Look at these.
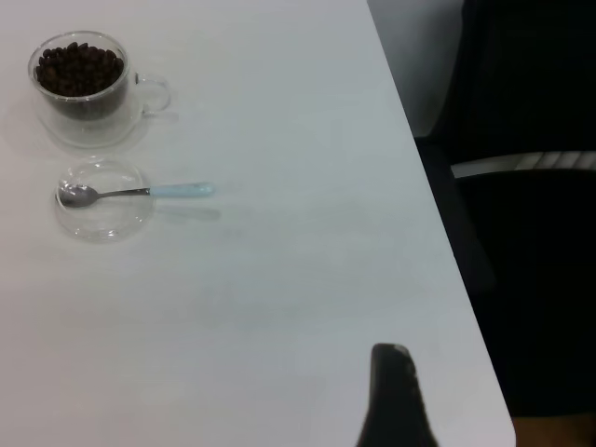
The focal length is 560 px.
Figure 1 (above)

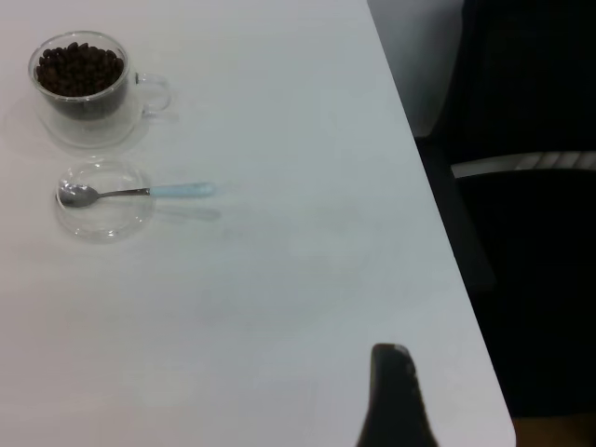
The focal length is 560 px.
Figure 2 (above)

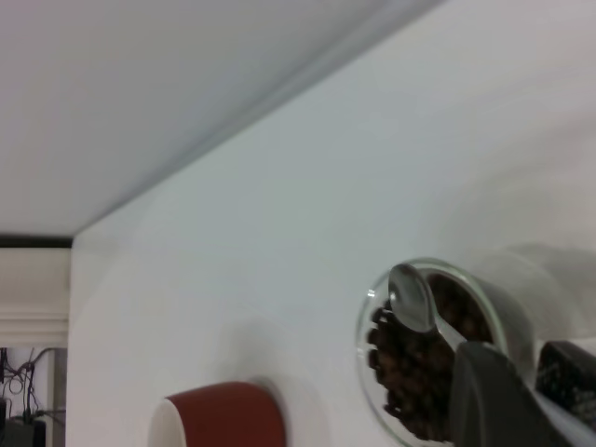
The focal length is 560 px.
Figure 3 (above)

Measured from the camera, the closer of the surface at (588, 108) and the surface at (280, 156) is the surface at (588, 108).
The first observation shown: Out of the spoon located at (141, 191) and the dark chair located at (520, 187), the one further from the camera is the dark chair.
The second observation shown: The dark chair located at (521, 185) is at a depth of 916 mm.
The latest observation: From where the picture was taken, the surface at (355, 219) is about 403 mm away.
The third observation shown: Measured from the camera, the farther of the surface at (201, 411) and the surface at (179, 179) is the surface at (179, 179).
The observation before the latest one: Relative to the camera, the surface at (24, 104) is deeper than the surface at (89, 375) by 128 mm.
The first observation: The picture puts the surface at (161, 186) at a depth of 541 mm.
